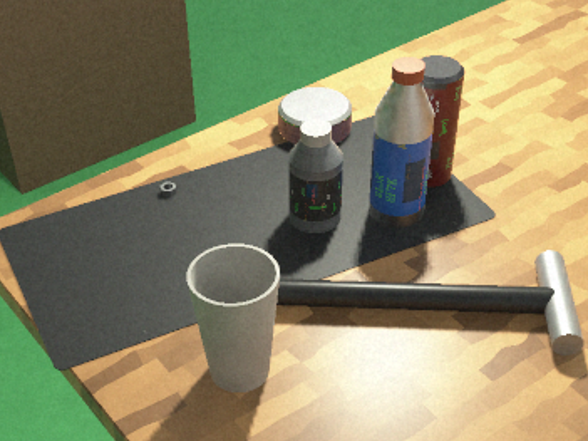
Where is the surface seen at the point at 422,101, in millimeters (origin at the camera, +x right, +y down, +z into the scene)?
(120, -111, 890)

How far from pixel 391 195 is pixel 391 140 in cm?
6.4

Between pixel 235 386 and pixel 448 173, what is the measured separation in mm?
363

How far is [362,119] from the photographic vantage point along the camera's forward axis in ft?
3.686

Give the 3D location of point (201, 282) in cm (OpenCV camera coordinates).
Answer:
(-7.6, 5.1, 76.8)

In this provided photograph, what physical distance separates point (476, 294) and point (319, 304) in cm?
14.2

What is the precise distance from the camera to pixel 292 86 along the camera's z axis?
2.849m

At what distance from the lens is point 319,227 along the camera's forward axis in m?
0.954

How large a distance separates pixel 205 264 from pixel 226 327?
63 millimetres

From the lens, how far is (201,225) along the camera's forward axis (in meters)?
0.970

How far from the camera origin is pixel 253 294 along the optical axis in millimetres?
791

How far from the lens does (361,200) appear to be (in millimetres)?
1001

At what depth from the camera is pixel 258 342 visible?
755mm

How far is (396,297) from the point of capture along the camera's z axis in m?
0.853

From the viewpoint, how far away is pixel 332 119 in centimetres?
106.0

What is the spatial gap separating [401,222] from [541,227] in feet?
0.468

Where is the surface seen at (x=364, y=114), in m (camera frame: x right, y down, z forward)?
(0.084, -0.126, 1.135)
